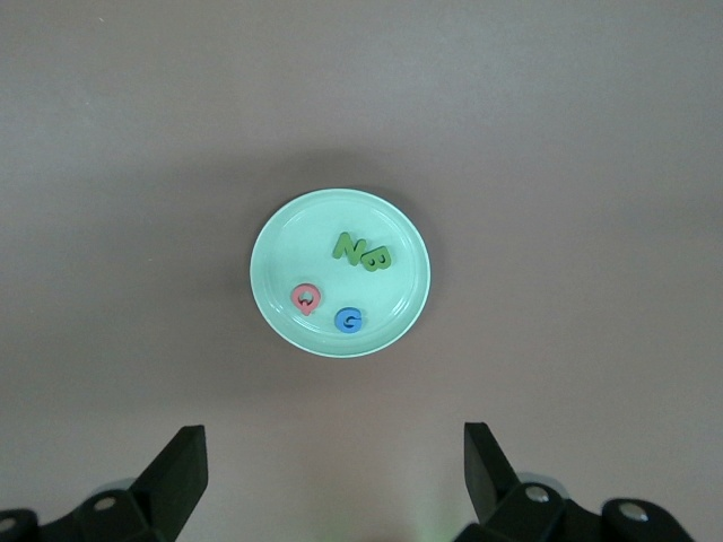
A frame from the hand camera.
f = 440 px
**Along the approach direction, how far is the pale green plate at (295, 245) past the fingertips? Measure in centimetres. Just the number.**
33.7

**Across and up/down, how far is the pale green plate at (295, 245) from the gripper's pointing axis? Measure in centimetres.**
6.3 left and 5.2 up

